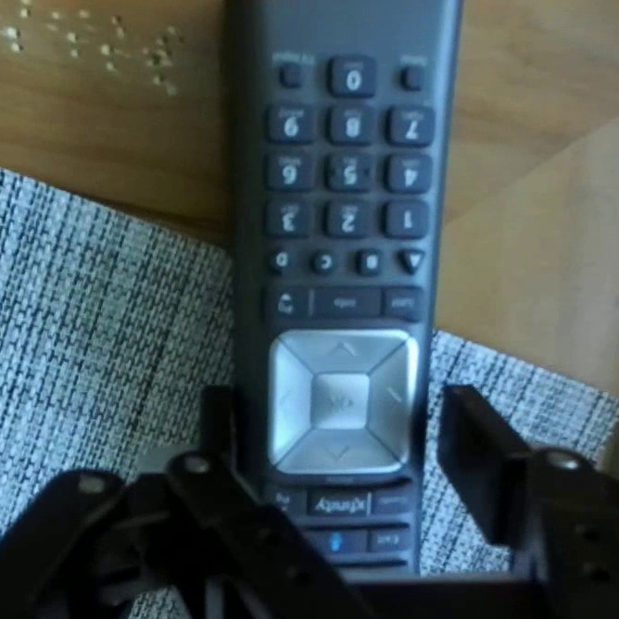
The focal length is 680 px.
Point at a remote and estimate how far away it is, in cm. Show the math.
Position in the image: (339, 66)
Edge pixels: (234, 281), (435, 291)
Span in pixels = √((435 - 234)² + (291 - 281)²) = 201 px
Real span ≈ 4.5 cm
Distance = focal length × real span / span in pixels = 680 × 4.5 / 201 = 15.2 cm
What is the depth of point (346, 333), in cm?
15.1
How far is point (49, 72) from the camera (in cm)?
16.2
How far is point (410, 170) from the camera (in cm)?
14.5
